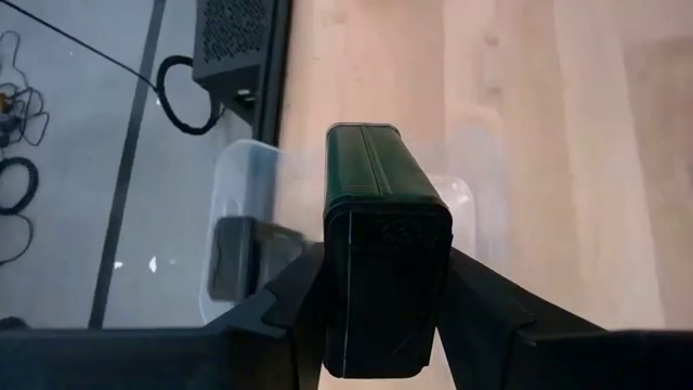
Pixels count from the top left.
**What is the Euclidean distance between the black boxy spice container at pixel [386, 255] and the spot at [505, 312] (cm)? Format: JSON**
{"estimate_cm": 2.8}

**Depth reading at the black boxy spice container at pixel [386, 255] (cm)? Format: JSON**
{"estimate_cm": 8.2}

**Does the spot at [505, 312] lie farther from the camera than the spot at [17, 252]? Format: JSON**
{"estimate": false}

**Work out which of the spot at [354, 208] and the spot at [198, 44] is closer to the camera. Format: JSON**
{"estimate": "spot at [354, 208]"}

